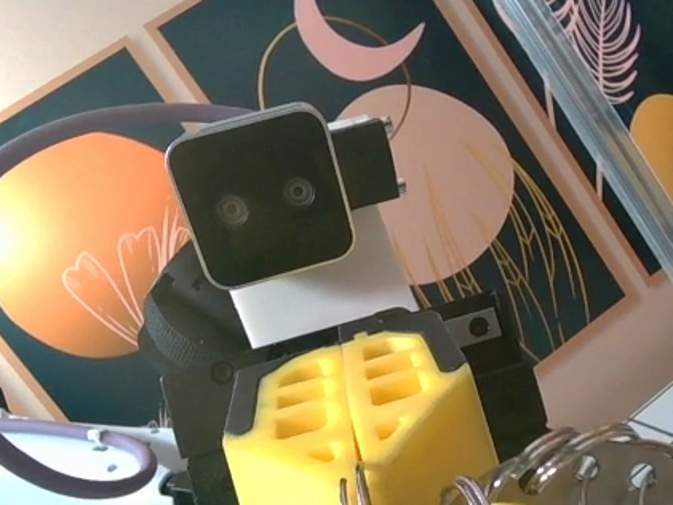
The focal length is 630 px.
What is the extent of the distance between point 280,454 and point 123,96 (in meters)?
0.742

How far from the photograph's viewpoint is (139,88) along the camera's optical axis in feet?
2.568

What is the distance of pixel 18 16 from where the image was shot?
0.772m

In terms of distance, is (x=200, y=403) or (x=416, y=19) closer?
(x=200, y=403)

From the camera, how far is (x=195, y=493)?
17.3 centimetres

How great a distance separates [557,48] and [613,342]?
394 millimetres

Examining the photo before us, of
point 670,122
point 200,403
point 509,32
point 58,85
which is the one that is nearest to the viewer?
point 200,403

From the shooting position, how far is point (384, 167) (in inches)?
7.12

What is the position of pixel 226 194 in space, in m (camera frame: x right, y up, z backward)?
(-0.028, 0.015, -0.168)

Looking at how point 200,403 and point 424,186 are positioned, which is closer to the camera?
point 200,403

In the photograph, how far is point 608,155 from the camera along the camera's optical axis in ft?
2.663

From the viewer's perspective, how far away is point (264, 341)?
0.621ft

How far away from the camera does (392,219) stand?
0.801m

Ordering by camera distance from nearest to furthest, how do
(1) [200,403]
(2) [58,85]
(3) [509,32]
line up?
(1) [200,403]
(2) [58,85]
(3) [509,32]

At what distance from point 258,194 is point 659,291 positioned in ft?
2.637

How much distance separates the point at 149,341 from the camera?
278 millimetres

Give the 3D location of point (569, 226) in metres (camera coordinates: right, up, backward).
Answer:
(0.311, 0.036, -0.820)

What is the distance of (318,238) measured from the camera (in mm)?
172

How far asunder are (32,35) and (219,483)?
0.741 metres

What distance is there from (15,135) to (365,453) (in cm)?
77.6

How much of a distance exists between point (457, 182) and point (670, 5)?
0.307 meters

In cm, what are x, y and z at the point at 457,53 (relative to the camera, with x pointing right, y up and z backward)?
(15.7, 25.5, -82.1)

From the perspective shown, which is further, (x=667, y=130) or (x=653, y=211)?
(x=653, y=211)
